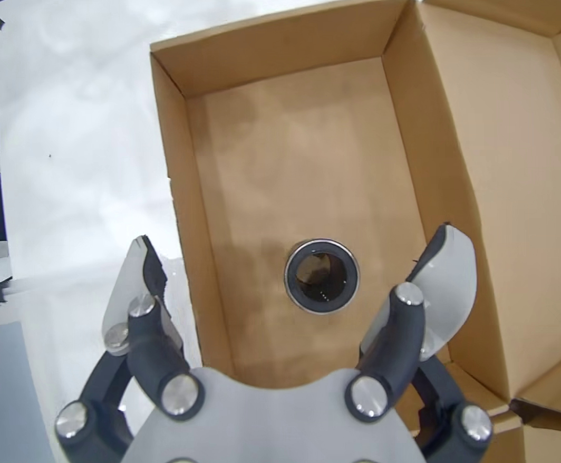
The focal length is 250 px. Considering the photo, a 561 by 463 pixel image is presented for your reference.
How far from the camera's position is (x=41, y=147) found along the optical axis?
0.258 m

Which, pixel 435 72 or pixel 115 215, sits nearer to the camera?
pixel 435 72

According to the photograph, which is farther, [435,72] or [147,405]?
[147,405]

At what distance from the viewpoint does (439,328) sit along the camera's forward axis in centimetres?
7.6

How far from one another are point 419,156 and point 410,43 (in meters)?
0.093

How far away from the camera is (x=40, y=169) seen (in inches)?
10.16

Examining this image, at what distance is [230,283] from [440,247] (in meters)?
0.193

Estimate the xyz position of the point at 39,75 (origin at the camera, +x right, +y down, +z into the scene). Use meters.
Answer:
(-0.272, -0.175, 0.260)

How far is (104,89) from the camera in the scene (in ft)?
0.838

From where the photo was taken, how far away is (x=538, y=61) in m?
0.211

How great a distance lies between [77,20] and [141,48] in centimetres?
9.4

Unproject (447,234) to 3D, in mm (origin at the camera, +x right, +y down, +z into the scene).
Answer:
(58, 1, 84)

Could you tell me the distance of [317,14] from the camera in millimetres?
177

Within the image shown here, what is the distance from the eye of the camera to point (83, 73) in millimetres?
257

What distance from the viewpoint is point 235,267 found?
24.0 centimetres

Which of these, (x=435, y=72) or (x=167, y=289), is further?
(x=167, y=289)

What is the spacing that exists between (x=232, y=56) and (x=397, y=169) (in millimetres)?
179

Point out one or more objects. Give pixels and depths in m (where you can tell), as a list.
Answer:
- cardboard box (274, 139): 0.241 m
- metal sleeve (321, 283)
